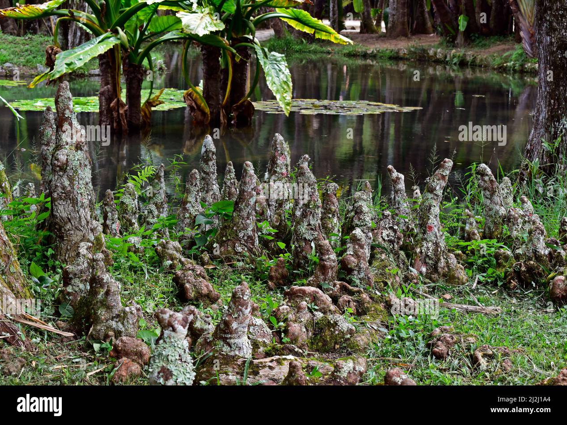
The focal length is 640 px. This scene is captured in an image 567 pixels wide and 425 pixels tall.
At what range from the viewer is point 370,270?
4.05 m

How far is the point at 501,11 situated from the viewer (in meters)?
27.7

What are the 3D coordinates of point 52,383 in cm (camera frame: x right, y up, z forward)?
(-98, -73, 274)

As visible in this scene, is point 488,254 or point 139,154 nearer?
point 488,254

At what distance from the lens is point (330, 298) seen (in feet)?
12.1

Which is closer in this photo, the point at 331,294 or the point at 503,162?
the point at 331,294

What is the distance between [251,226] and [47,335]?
161cm

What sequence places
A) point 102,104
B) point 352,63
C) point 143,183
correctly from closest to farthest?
point 143,183 → point 102,104 → point 352,63

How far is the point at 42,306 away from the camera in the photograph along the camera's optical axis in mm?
3438

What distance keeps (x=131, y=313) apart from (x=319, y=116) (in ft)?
31.2

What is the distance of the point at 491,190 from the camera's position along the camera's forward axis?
487 centimetres

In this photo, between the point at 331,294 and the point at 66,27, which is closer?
the point at 331,294

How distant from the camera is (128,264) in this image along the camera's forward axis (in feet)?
13.1

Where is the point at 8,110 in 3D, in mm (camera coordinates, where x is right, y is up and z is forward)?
(-4914, 1833, 11517)

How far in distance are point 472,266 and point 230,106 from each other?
7.48m

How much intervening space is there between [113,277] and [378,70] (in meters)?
20.7

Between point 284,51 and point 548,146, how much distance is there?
2626 centimetres

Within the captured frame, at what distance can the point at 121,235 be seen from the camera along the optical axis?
455 centimetres

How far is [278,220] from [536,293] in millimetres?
1838

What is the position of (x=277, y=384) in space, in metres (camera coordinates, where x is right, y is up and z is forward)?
(-0.03, -0.73, 2.74)

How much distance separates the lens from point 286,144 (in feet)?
16.3

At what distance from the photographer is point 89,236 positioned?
3985 millimetres
